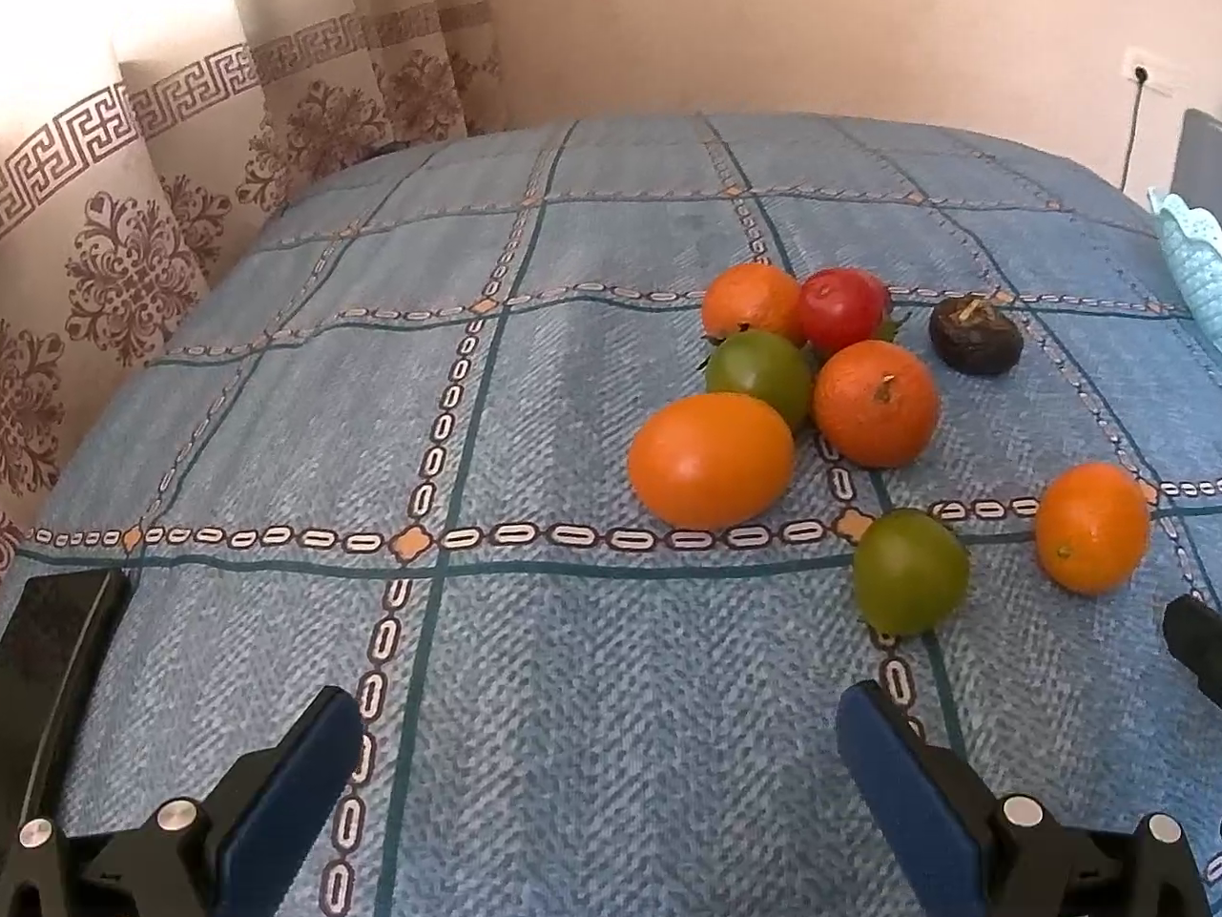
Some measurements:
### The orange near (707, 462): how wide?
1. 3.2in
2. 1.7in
2

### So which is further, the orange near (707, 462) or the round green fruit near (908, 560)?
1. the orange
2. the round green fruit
1

